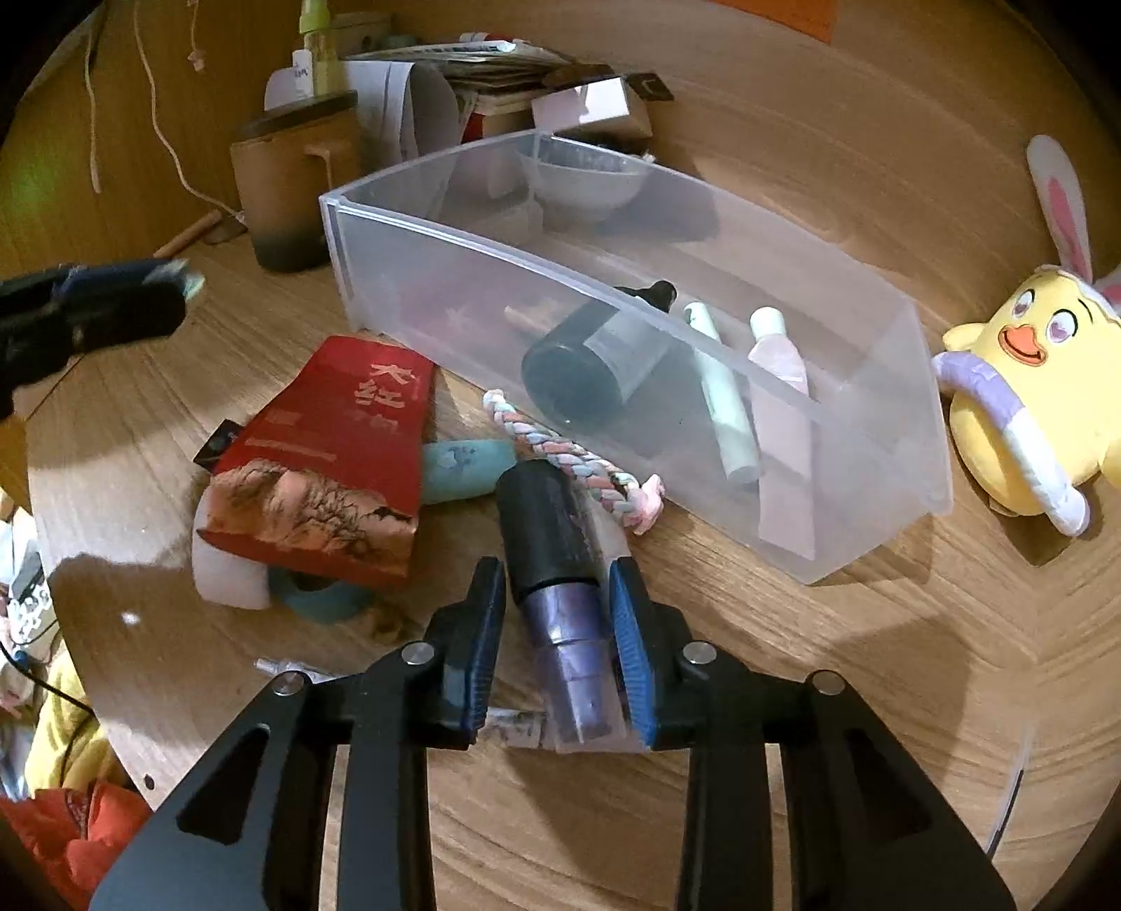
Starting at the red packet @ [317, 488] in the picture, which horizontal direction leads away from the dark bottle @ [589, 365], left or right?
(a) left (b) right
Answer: a
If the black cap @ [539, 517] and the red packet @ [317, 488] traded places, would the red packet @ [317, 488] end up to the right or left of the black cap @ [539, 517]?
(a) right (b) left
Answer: a
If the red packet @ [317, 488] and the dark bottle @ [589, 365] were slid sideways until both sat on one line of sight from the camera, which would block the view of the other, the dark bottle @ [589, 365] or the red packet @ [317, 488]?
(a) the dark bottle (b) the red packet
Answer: b
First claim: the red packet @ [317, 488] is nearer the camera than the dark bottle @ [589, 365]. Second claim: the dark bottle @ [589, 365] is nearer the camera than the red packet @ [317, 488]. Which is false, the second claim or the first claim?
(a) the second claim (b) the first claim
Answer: a
